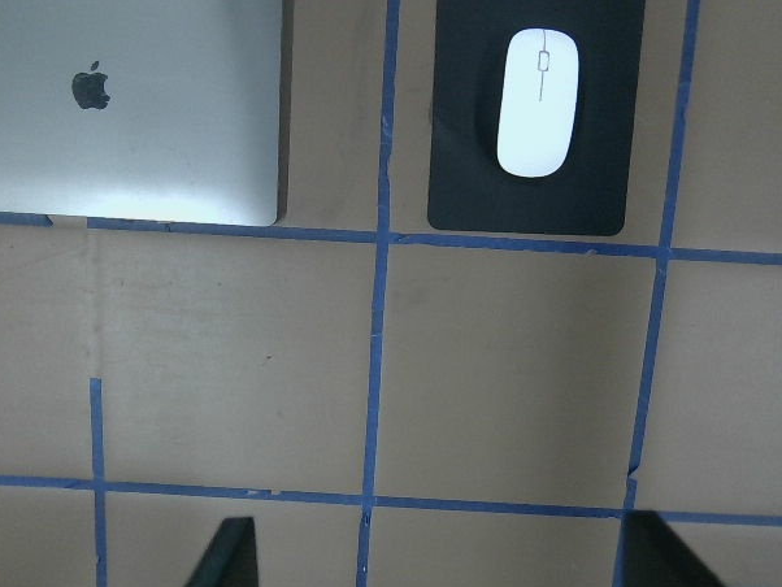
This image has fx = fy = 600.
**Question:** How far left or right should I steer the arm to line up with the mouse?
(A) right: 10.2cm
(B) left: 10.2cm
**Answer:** A

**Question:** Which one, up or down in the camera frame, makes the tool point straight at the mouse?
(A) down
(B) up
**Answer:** B

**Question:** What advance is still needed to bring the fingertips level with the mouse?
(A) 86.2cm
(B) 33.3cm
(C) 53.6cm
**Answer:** B

